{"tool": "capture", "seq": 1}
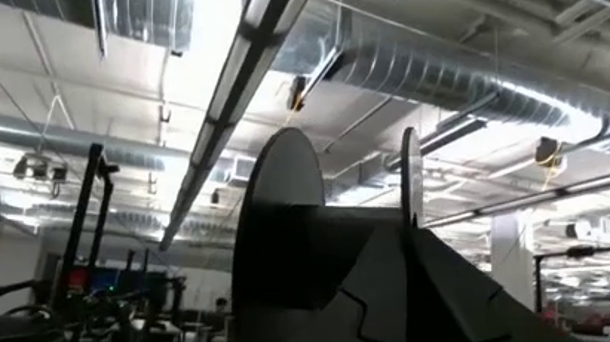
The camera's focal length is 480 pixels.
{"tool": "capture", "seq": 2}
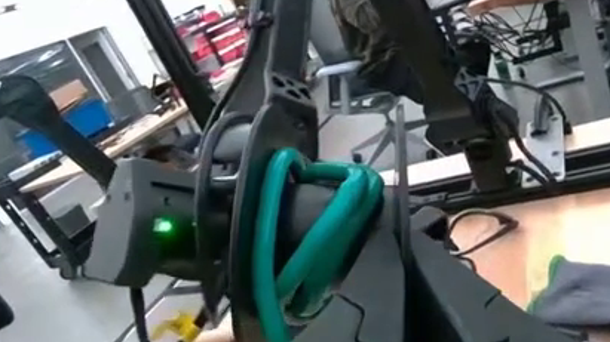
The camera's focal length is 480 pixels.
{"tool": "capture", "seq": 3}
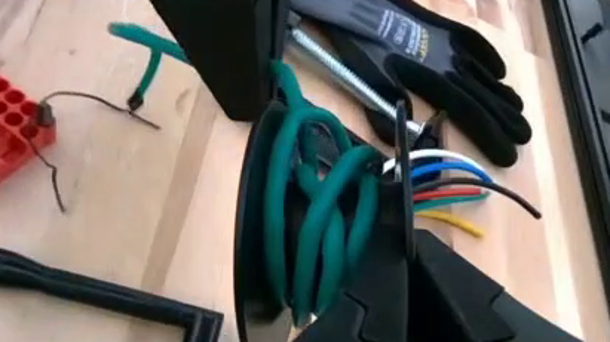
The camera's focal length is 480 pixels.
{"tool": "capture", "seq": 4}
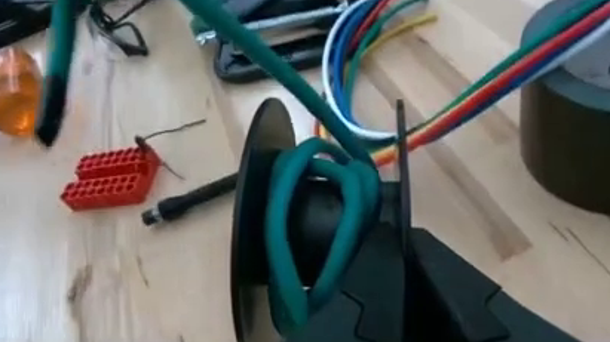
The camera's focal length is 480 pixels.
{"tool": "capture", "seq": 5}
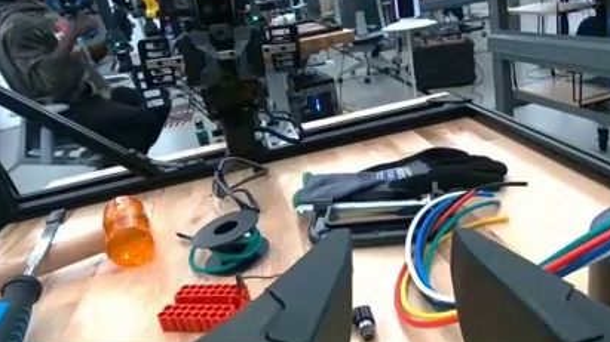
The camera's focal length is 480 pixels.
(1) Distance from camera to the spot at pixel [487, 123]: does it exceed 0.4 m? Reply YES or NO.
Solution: YES
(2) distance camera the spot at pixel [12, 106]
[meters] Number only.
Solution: 0.72
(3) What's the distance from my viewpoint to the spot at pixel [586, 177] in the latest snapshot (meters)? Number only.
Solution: 0.49
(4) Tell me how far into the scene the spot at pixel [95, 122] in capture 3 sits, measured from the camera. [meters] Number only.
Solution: 0.25
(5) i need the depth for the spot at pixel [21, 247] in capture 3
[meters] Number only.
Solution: 0.21
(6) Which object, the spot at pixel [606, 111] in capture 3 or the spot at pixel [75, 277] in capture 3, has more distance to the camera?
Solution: spot at pixel [606, 111] in capture 3
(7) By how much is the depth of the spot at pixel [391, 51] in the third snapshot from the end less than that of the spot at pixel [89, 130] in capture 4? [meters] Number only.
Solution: 0.11
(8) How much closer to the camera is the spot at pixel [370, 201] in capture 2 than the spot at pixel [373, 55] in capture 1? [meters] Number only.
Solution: 2.71
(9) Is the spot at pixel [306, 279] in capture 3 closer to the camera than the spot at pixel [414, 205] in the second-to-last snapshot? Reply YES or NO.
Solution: YES
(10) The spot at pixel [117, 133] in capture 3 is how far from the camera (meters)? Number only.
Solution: 0.25
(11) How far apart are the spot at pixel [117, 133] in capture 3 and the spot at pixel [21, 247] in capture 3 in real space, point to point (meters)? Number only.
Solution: 0.07
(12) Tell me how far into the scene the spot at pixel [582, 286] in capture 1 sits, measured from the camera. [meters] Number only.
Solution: 4.56
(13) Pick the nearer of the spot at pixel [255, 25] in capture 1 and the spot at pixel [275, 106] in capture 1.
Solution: spot at pixel [255, 25] in capture 1
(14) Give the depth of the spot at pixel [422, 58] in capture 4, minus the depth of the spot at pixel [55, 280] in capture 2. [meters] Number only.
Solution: -3.49
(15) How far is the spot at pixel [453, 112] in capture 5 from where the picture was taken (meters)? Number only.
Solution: 0.79
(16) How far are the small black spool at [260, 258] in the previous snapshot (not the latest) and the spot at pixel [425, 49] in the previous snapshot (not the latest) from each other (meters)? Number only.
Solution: 0.30
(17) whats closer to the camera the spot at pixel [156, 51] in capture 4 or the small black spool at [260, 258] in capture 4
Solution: small black spool at [260, 258] in capture 4
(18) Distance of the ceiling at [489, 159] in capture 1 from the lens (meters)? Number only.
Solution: 4.85
